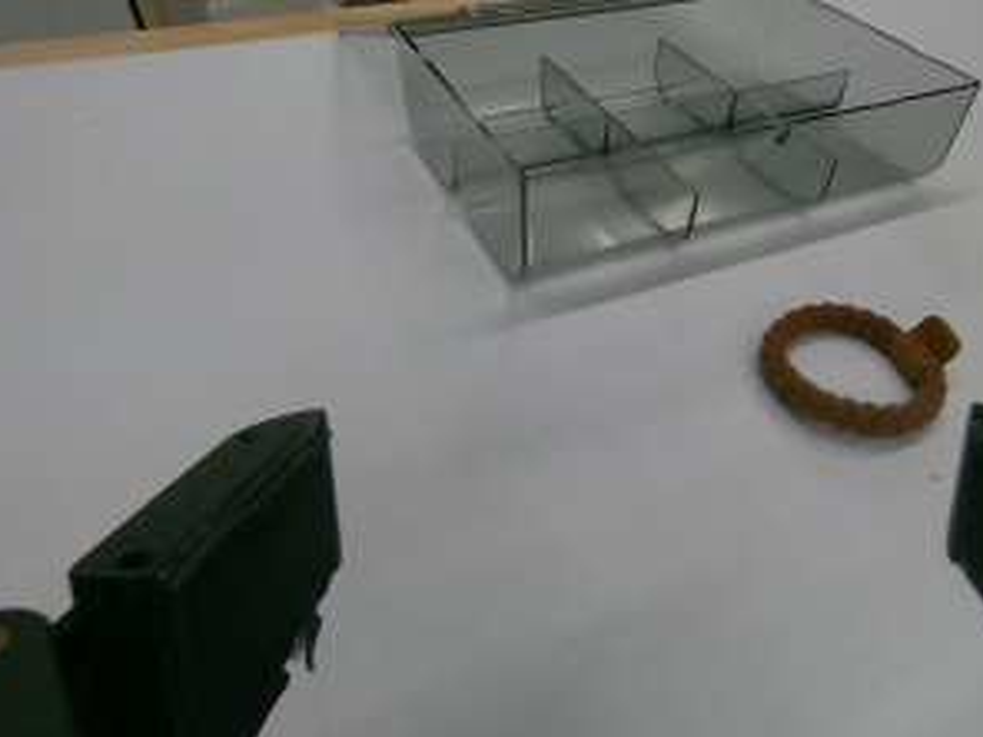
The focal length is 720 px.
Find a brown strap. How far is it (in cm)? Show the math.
Location: (918, 350)
Opposite edges: (763, 359), (944, 381)
Size in the image = sqrt((944 - 763)^2 + (381 - 359)^2) = 182 px
Physical size ≈ 5.1 cm
Distance from the camera = focal length * physical size / size in the image = 720 * 5.1 / 182 = 20.2 cm
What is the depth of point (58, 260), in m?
0.240
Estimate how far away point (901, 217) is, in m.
0.278
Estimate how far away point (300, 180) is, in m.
0.277
